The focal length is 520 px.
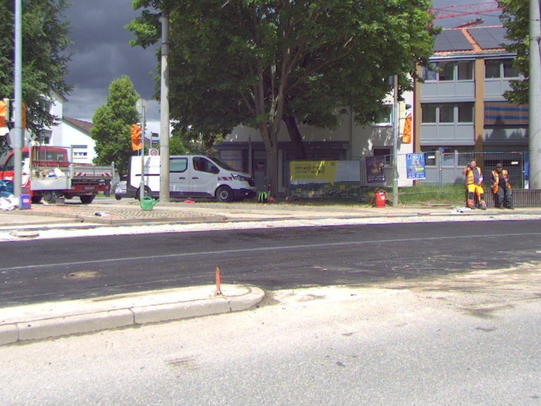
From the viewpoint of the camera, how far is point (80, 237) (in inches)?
370

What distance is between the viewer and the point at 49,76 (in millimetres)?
33904

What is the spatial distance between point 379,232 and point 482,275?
3.76 m

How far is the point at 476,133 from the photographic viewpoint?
33875mm

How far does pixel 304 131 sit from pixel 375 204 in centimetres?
1967

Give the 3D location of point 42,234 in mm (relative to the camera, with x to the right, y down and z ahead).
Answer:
(-4370, 593, 9647)

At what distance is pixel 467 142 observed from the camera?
34.2 meters

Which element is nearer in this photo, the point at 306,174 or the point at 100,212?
the point at 100,212

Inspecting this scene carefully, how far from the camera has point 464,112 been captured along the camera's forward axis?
3554cm

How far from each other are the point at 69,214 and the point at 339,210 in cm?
757

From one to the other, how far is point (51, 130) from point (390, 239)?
4405 centimetres

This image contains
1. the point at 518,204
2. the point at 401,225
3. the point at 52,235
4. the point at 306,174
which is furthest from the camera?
the point at 306,174

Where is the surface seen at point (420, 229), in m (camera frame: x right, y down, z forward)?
(3.16, 0.51, 11.76)

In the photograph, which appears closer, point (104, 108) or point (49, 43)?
point (49, 43)

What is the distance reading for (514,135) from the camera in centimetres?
3363

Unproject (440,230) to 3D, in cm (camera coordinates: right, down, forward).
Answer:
(354, 54, 1169)

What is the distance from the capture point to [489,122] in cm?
3380

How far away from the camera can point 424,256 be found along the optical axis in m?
8.61

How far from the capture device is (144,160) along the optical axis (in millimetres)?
21345

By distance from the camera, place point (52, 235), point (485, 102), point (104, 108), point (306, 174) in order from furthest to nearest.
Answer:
point (104, 108), point (485, 102), point (306, 174), point (52, 235)

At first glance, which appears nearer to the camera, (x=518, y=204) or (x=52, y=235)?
(x=52, y=235)

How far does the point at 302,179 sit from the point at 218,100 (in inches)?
305

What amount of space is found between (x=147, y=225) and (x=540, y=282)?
24.6 ft
